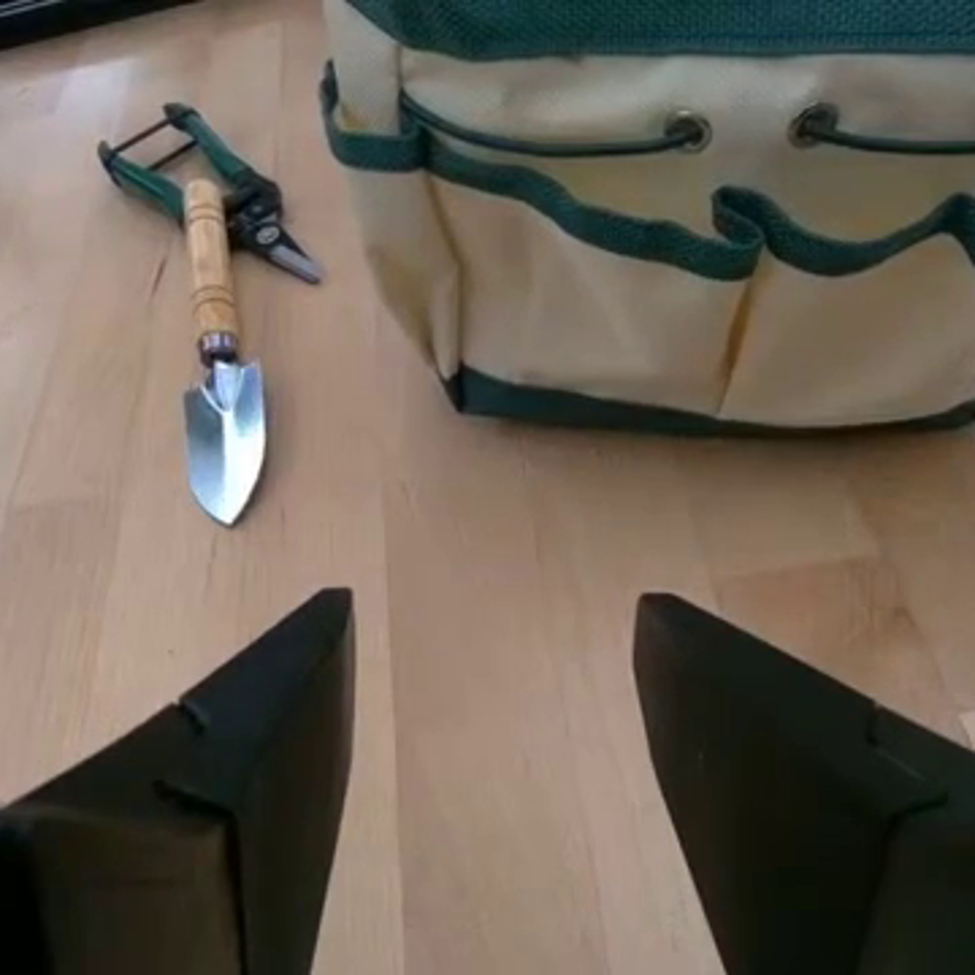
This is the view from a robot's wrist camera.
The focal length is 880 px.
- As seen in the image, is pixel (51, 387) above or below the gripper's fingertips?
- Above
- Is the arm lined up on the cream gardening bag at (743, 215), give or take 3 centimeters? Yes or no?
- No
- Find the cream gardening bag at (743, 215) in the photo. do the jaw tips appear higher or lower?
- Lower
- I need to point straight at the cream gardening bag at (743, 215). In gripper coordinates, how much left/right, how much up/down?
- Right: 5.7 centimeters and up: 4.5 centimeters
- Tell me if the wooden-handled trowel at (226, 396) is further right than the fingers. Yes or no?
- No
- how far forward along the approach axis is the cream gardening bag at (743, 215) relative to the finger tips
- 9.9 centimeters
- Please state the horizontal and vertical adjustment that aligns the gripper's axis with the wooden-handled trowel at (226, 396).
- Left: 8.4 centimeters and down: 2.6 centimeters
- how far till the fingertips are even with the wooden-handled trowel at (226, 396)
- 21.7 centimeters
